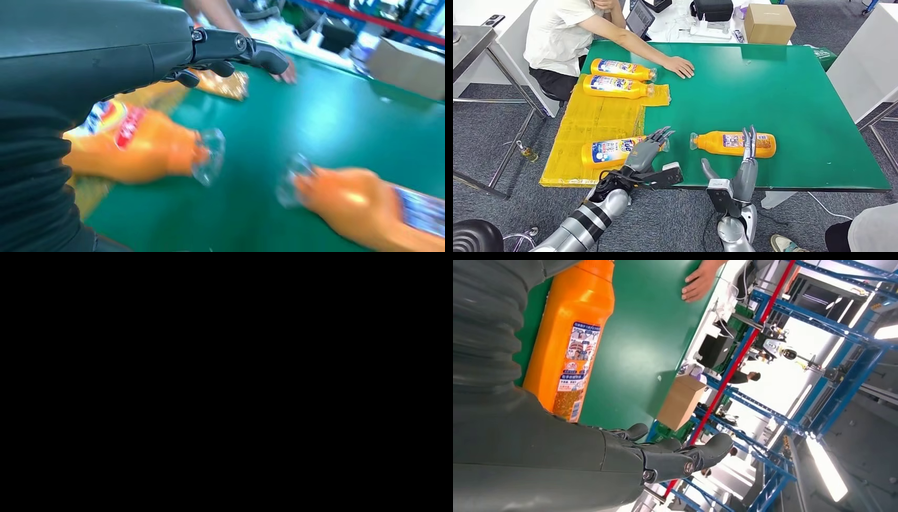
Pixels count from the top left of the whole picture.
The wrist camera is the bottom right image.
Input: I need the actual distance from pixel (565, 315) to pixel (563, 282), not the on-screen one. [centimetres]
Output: about 3.5 centimetres
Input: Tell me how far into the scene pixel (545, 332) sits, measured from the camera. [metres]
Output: about 0.270 metres
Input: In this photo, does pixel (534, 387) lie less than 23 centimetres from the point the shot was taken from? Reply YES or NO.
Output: NO
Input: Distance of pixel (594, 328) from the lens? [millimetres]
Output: about 296 millimetres
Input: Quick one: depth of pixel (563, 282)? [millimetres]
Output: about 251 millimetres
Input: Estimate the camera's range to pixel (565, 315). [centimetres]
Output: about 26.3 centimetres
